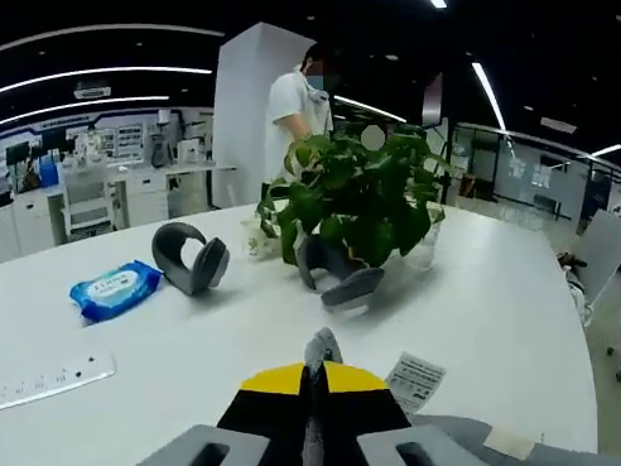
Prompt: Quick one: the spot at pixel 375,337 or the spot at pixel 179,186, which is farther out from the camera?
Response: The spot at pixel 179,186.

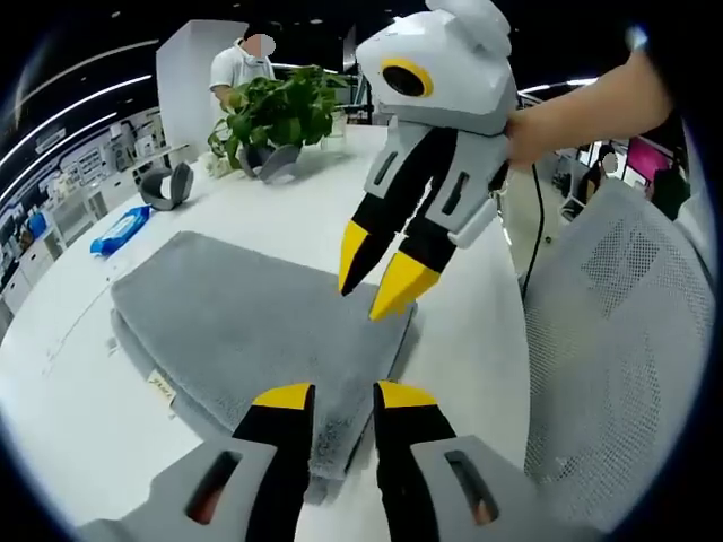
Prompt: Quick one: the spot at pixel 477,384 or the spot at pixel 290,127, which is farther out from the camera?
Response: The spot at pixel 290,127.

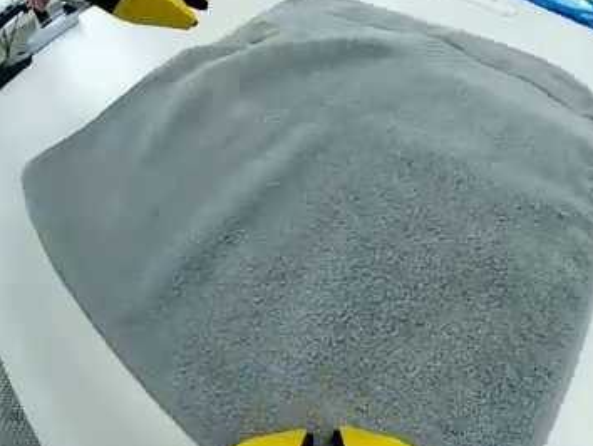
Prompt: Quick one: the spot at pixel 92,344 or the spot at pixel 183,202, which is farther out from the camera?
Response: The spot at pixel 183,202.

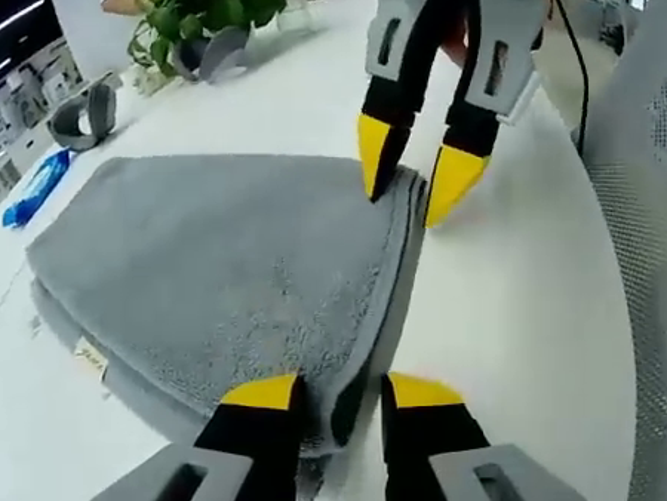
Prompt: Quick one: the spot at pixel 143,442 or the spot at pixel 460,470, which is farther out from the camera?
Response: The spot at pixel 143,442.

